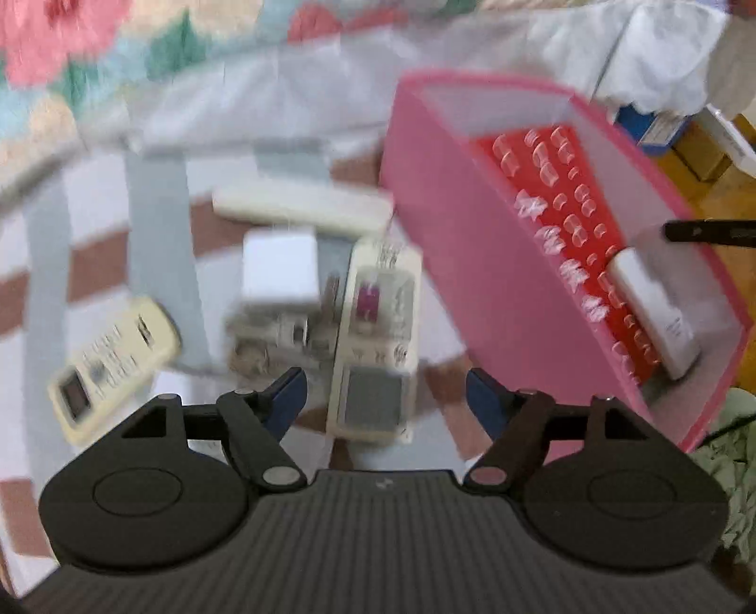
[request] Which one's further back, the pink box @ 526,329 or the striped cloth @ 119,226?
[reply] the striped cloth
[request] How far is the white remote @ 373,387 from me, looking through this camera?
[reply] 21.5 centimeters
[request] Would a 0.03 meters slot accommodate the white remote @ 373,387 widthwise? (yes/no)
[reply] no
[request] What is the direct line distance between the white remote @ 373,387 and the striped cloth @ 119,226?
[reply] 27.0 centimeters
